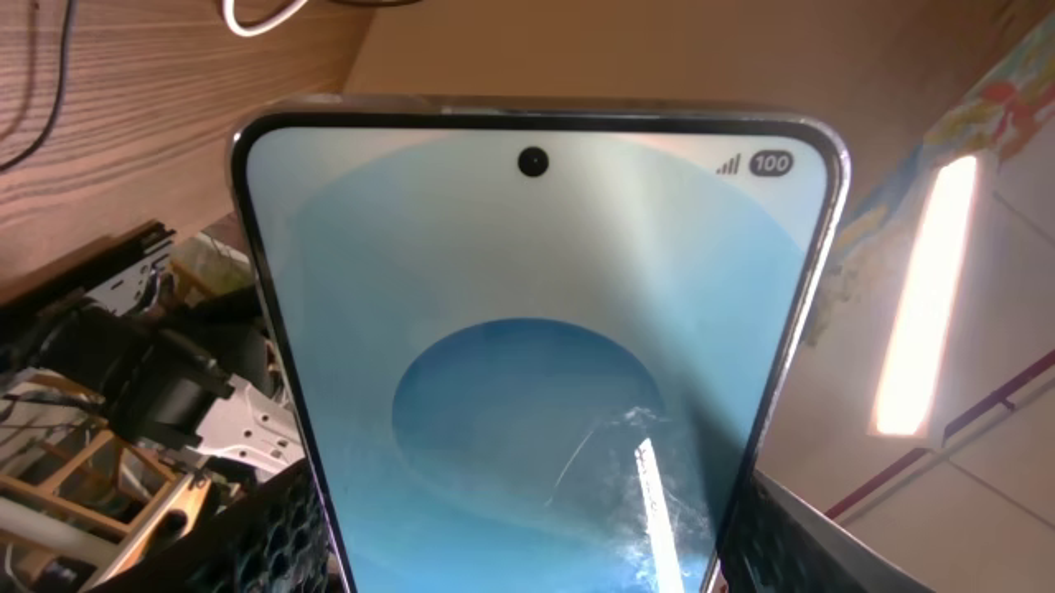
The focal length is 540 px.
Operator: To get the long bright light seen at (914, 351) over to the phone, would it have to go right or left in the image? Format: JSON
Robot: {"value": "left"}
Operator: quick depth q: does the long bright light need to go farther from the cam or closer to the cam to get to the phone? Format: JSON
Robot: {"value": "closer"}
